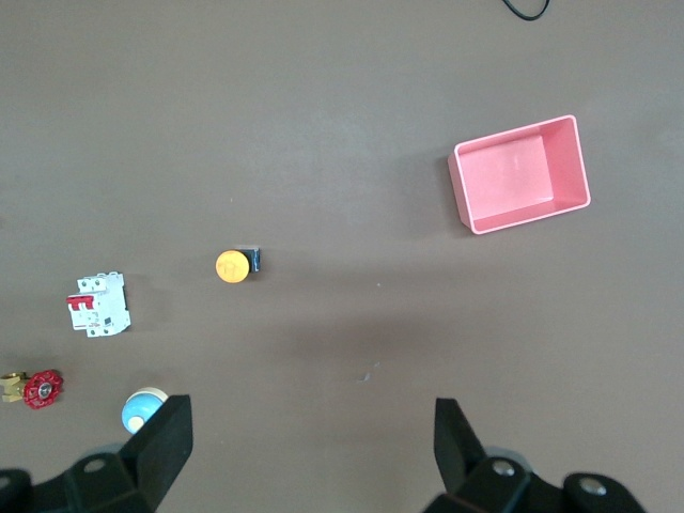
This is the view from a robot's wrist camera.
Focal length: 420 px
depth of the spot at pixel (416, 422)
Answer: The spot at pixel (416, 422) sits about 58.9 cm away.
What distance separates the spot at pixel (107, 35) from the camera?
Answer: Approximately 52.8 cm.
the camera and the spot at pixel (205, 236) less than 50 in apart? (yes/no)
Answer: yes
